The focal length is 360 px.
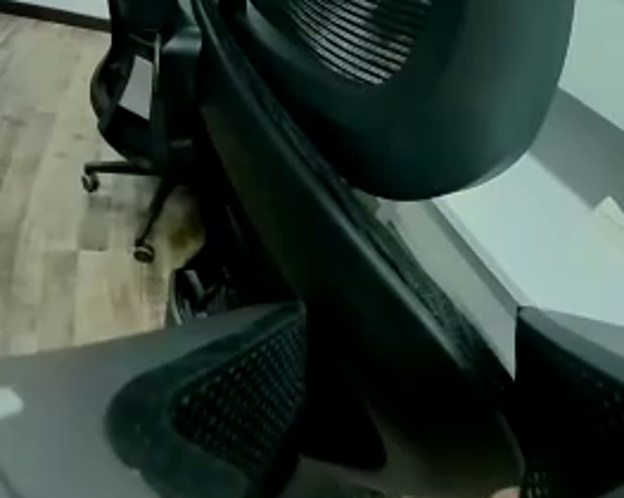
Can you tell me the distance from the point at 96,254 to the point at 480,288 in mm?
1145

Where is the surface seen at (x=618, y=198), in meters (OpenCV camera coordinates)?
(0.809, -0.090, 0.736)

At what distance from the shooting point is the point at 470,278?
58.9cm

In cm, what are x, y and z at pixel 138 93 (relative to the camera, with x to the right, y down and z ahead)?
(-47.3, -37.4, 88.5)

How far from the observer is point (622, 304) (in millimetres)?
552

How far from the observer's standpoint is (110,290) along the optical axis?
1121 millimetres

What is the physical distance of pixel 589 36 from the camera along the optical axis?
906mm

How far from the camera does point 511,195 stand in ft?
2.442

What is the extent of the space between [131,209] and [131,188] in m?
0.112

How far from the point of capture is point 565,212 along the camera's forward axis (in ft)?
2.536

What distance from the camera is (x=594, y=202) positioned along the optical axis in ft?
2.634

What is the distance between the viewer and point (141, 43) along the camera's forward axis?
811mm

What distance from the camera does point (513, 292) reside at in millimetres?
520

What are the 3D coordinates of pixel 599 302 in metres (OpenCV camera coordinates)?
(0.506, 0.132, 0.537)
